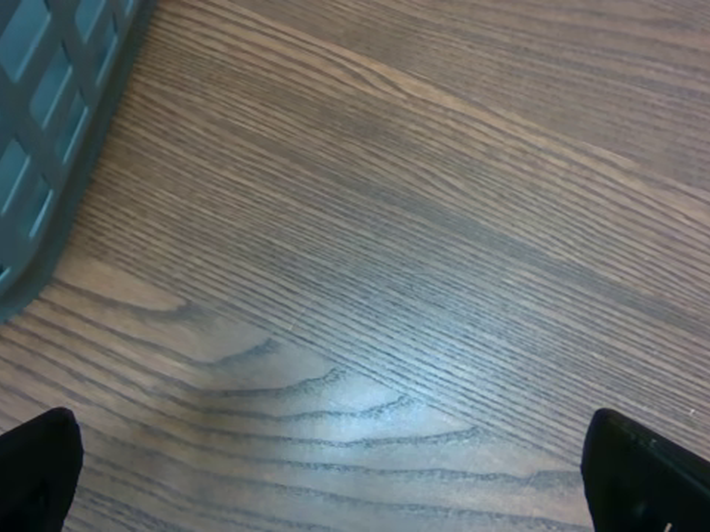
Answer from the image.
> Please compare point column 138, row 231 and point column 42, row 192 and say which is nearer to the camera.
point column 42, row 192
> At what distance from the camera does point column 167, row 275 appear (cm)? Roughly is fine.
21 centimetres
> What's the camera depth reading for point column 241, row 383 (cm)? Roughly is fine.
20 centimetres
> Please report the distance between the lens and point column 169, row 482. Give it in cm. Roughly is fine.
18 centimetres
> Camera distance of point column 3, row 22 (cm)? Roughly is fine.
12 centimetres
> what is distance between point column 169, row 482 and point column 241, row 383
Give it in cm. Roughly is fine.
5 centimetres
